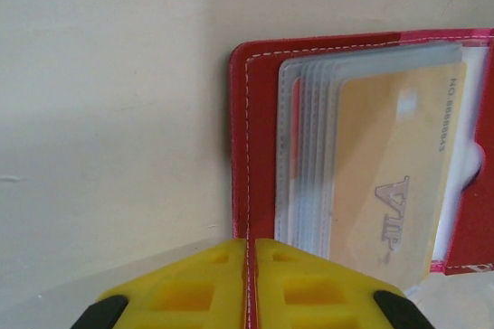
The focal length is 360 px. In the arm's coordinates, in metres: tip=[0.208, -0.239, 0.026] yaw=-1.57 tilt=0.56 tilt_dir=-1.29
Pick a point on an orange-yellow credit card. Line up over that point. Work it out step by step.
Orange-yellow credit card: at (394, 165)
Spot straight below the gripper: (234, 239)
Gap right in the image ≈ 0.047 m
Gap up in the image ≈ 0.017 m
Image right, in the arm's axes = (cos(yaw), sin(yaw)) = (cos(-1.57), sin(-1.57)) = (0.001, -1.000)
Image up, in the arm's axes = (-sin(yaw), cos(yaw)) = (1.000, 0.001)
Move = gap right · image right + gap up · image up = 0.047 · (0.001, -1.000) + 0.017 · (1.000, 0.001) = (0.017, -0.047) m
Goal = tip + move = (0.208, -0.239) + (0.017, -0.047) = (0.225, -0.286) m
Length of the move = √(0.017² + (-0.047)²) = 0.050 m
Already lined up (within 0.02 m)? 0.050 ≥ 0.02, so no
